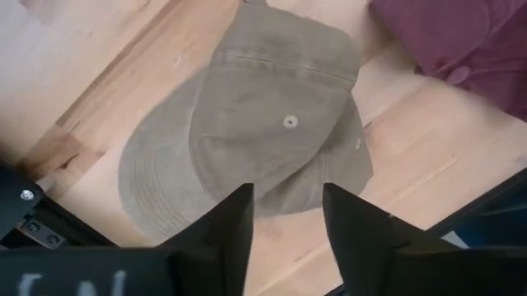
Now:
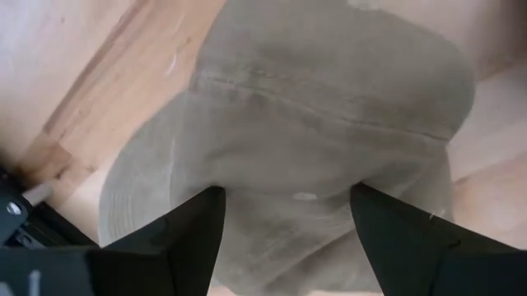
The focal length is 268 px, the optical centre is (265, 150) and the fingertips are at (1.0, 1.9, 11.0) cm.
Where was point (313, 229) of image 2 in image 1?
[293, 158]
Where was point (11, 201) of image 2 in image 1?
[25, 189]
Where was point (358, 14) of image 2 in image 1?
[303, 20]
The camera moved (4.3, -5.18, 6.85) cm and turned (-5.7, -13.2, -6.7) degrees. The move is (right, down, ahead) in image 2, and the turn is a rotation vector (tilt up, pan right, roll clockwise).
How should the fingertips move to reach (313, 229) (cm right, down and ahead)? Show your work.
In image 1: (293, 158)
Lens distortion: small
Without the rotation = (293, 158) rotated by (5.7, 13.2, 6.7) degrees = (359, 138)
Shift in y = 138 - 229 = -91 px
Pixels from centre = 138 - 150 = -12 px
Depth = (focal length × move down - pixels from centre × move ahead) / shift = (268 × (-5.18) - (-12) × 6.85) / (-91) = (-1388.24 - (-82.2)) / (-91) = -1306.04 / (-91) = 14.4 cm
Right of the camera = (x - centre x) × depth / focal length = (313 - 265) × 14.4 / 268 = 2.6 cm
Down from the camera = (y - centre y) × depth / focal length = (229 - 150) × 14.4 / 268 = 4.2 cm
From the fingertips = (right, down, depth) - fingertips = (2.6, 4.2, 14.4) - (1.0, 1.9, 11.0) = (1.6, 2.3, 3.4) cm
Is that point where the fingertips would close? no
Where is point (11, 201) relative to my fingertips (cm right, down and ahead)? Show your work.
In image 1: (25, 189)
Lens distortion: small
Without the rotation = (25, 189) rotated by (5.7, 13.2, 6.7) degrees = (118, 138)
Shift in x = 118 - 11 = 107 px
Pixels from centre = 118 - 265 = -147 px
Depth = (focal length × move right - pixels from centre × move ahead) / shift = (268 × 4.3 - (-147) × 6.85) / 107 = (1152.4 - (-1006.95)) / 107 = 2159.35 / 107 = 20.2 cm
Right of the camera ≈ -19.4 cm
Down from the camera ≈ 3.9 cm
From the fingertips = (right, down, depth) - fingertips = (-19.4, 3.9, 20.2) - (1.0, 1.9, 11.0) = (-20.4, 2.0, 9.2) cm
Is that point where the fingertips would close? no
